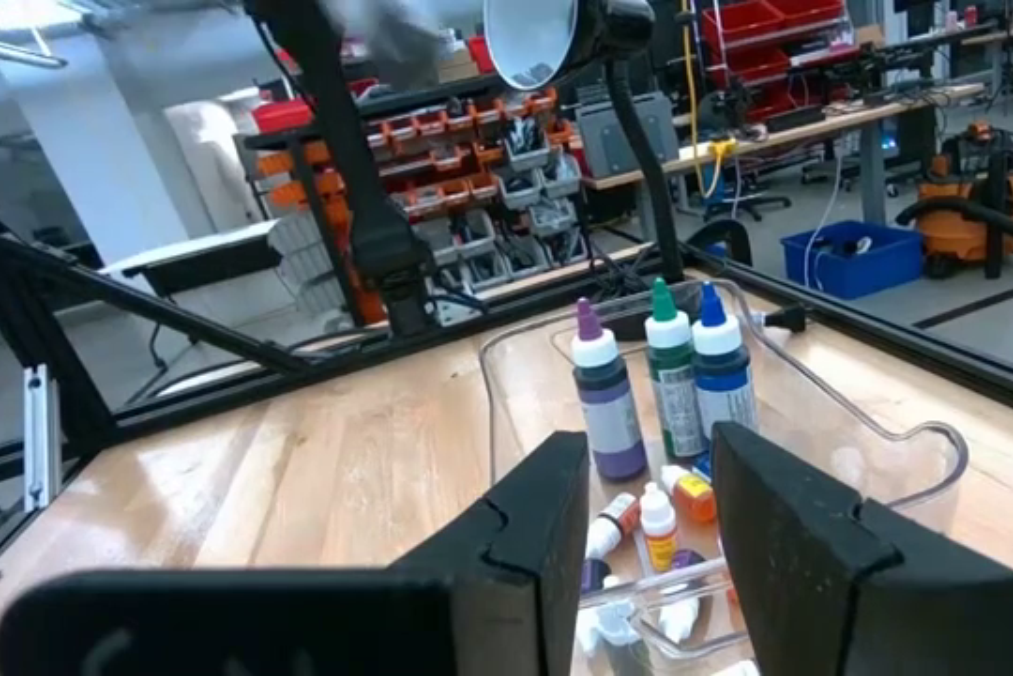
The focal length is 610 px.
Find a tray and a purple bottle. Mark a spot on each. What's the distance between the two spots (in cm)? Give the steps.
Tray: at (916, 460), depth ≈ 34.3 cm
Purple bottle: at (603, 385), depth ≈ 36.2 cm
Offset in the image plane ≈ 18.2 cm
Depth offset = 36.2 - 34.3 = 1.9 cm
Straight-line distance = √(offset in the image plane² + depth offset²) = √(18.2² + 1.9²) = 18.3 cm
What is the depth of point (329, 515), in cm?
44.7
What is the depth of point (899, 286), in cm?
263.7
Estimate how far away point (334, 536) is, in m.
0.420
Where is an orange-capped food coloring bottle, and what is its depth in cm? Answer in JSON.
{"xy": [691, 491], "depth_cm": 34.2}
